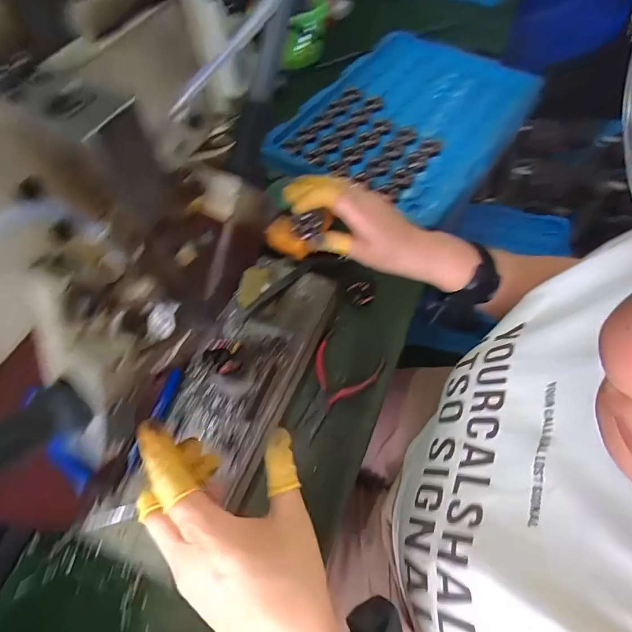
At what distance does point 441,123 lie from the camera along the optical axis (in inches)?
22.92

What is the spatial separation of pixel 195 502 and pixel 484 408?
0.221 meters

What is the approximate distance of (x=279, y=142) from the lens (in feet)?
1.740

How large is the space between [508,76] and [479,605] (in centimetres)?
73.4

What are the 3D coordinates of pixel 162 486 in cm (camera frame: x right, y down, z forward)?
(-8.4, 9.4, 20.8)

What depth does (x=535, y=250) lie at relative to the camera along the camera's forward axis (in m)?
0.787

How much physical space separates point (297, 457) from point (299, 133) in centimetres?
43.8

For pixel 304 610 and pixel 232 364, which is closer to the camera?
pixel 304 610

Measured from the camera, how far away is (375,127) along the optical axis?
555 mm

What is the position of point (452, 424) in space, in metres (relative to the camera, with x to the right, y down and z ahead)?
(0.115, 0.092, 0.321)

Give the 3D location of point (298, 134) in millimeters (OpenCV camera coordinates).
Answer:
(-25, -261, 545)

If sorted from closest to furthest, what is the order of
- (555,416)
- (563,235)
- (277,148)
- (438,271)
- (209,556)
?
(209,556)
(555,416)
(438,271)
(277,148)
(563,235)

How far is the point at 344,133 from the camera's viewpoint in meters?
0.544

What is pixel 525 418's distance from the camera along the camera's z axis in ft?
0.871

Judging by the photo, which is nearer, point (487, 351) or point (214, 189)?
point (214, 189)

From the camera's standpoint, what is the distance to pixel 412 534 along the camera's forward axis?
290mm

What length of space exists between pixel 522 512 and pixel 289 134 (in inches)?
20.26

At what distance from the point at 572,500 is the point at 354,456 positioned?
19.8 cm

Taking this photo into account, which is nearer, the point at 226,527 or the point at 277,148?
the point at 226,527

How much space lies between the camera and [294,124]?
54.4cm

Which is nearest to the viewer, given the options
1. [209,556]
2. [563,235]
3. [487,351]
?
[209,556]

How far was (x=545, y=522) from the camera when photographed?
21.3 cm

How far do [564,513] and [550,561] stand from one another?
2.6 cm
